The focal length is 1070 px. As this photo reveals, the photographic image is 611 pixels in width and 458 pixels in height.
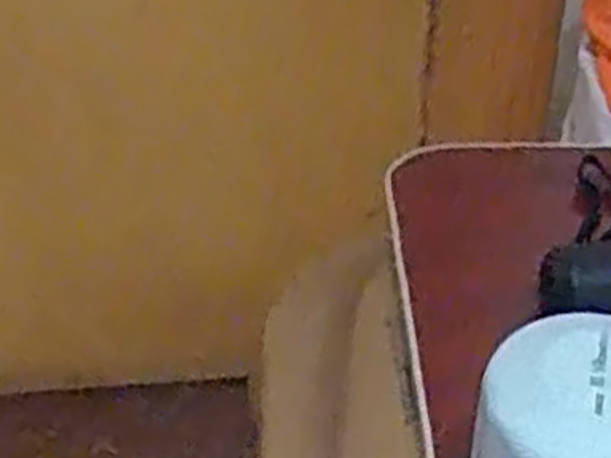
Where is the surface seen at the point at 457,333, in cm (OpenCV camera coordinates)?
(6.0, 4.1, 41.7)

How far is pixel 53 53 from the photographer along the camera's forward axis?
121.9 cm

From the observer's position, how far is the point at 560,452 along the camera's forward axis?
26.8 cm

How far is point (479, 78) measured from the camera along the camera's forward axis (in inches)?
42.49

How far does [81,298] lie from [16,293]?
0.260 ft

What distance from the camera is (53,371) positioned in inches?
58.03

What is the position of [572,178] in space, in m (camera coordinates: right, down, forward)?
(0.128, -0.024, 0.507)

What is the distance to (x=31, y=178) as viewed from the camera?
1291 mm

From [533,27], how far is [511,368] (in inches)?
28.06

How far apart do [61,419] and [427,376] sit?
1.176 m

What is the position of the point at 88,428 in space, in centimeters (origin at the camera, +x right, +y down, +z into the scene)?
(-29.7, 27.6, 149.8)

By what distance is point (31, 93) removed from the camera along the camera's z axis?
1.239 metres

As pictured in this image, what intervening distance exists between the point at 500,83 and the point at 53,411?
0.808 metres

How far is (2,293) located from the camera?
138.8cm

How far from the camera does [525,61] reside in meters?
0.987

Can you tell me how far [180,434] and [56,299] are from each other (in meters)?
0.256

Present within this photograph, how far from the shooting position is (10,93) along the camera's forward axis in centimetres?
123.8
